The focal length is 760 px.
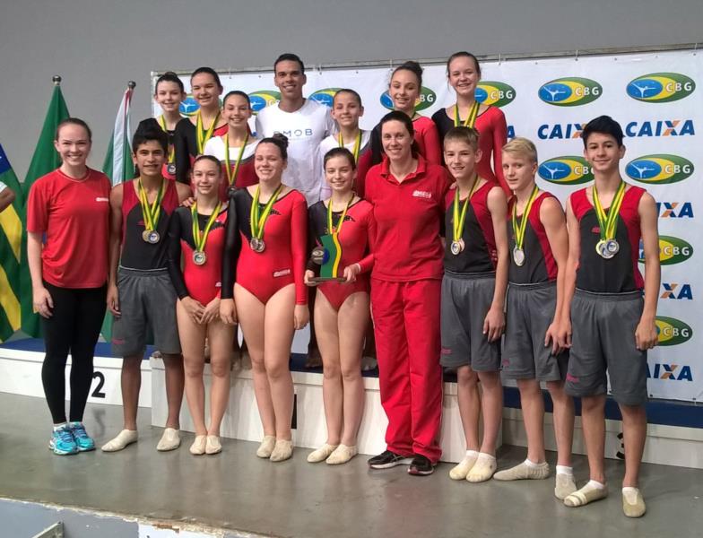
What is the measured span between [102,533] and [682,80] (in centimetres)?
404

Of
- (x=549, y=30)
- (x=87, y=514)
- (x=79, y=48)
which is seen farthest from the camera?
(x=79, y=48)

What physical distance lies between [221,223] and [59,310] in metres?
0.92

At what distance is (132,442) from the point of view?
4090 millimetres

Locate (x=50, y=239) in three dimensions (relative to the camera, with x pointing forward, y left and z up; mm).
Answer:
(3811, 1516, 147)

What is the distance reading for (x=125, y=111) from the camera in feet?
19.1

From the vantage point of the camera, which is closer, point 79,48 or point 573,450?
point 573,450

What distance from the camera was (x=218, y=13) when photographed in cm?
665

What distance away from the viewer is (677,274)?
4.71 meters

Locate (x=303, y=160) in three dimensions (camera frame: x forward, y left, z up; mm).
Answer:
(4180, 265, 597)

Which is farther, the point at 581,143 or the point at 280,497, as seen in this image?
the point at 581,143

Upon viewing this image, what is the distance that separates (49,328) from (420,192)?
6.50 ft

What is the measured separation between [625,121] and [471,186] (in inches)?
72.1

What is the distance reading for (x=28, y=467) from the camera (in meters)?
3.72

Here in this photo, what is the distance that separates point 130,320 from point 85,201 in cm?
64

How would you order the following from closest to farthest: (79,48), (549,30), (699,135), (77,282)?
(77,282)
(699,135)
(549,30)
(79,48)

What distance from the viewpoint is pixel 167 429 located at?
13.3 feet

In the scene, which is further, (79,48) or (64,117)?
(79,48)

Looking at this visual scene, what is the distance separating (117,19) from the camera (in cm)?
711

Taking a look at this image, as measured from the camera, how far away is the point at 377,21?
239 inches

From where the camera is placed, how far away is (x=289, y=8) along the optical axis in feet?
21.0

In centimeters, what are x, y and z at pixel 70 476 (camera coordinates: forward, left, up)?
(358, 133, -98)

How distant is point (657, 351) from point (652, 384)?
208 millimetres
